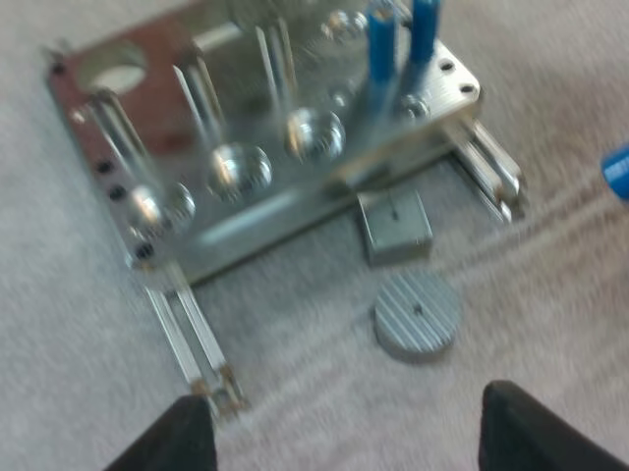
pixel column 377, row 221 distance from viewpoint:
0.375 metres
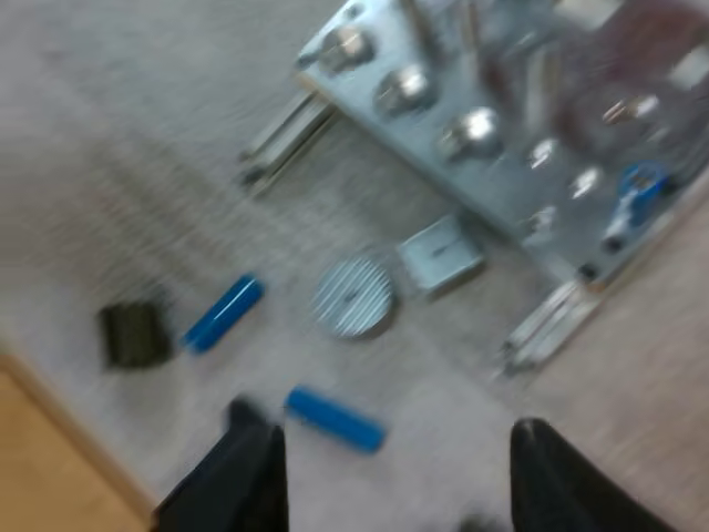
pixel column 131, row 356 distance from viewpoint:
0.438 metres
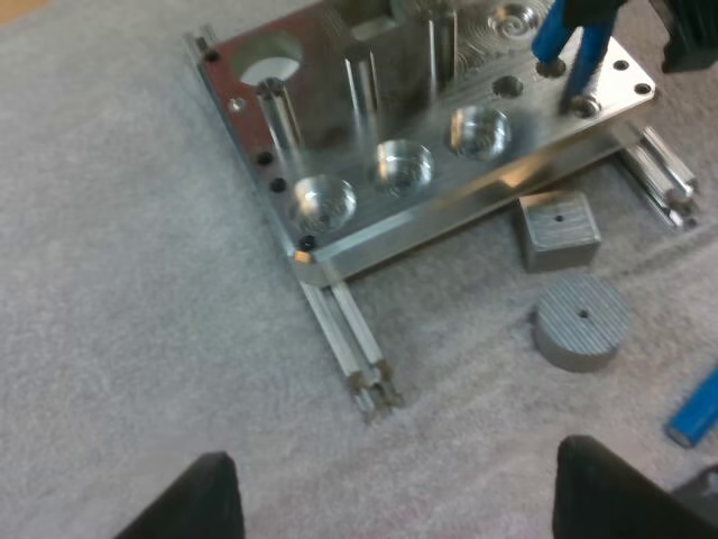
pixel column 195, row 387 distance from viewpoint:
0.419 metres
